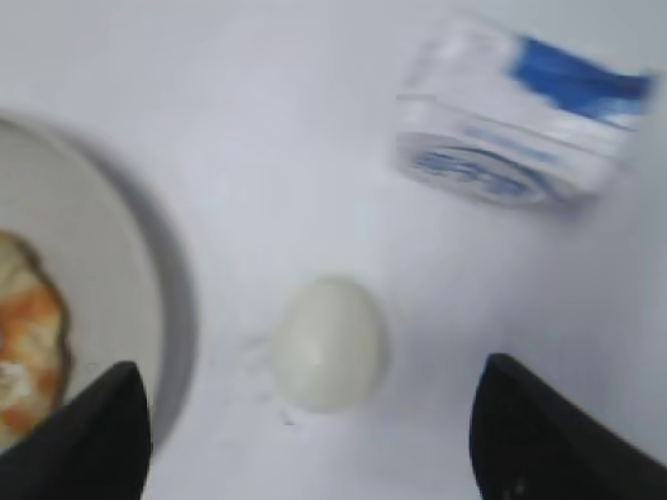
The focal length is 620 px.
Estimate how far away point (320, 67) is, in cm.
28.8
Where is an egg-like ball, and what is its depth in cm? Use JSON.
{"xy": [330, 343], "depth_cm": 30.6}
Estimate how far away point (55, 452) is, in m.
0.09
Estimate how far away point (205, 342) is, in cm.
32.0
